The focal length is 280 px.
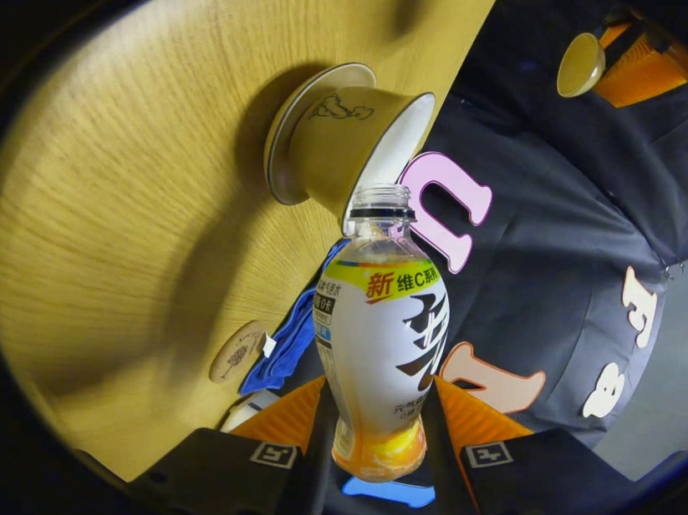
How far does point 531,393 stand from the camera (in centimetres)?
49.9

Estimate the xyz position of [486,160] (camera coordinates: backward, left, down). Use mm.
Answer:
(-651, -402, -325)

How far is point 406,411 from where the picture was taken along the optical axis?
0.09 metres

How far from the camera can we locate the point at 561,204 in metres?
0.60

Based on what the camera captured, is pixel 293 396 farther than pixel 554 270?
No

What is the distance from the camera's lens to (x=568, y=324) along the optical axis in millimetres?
531

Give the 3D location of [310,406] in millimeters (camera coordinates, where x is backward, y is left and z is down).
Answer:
(-99, 17, 73)

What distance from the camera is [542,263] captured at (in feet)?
1.91

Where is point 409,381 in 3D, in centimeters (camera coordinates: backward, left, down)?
(-8.8, -2.3, 5.3)

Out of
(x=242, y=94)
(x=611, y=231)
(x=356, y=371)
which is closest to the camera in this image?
(x=242, y=94)

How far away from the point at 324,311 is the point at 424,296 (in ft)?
0.12

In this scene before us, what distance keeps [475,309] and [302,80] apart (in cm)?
64.5

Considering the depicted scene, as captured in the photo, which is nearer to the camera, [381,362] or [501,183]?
[381,362]

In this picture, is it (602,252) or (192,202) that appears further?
(602,252)

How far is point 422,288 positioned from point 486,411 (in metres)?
0.07

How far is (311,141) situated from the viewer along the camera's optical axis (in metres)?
0.08

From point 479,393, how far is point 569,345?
31.5 cm

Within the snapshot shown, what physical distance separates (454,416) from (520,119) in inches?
35.93

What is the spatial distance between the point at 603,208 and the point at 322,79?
3.242ft

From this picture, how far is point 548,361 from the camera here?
1.692ft

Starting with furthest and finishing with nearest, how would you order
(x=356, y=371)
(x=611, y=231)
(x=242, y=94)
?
(x=611, y=231)
(x=356, y=371)
(x=242, y=94)

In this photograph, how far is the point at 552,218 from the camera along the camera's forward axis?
23.52 inches

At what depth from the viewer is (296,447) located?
0.216ft
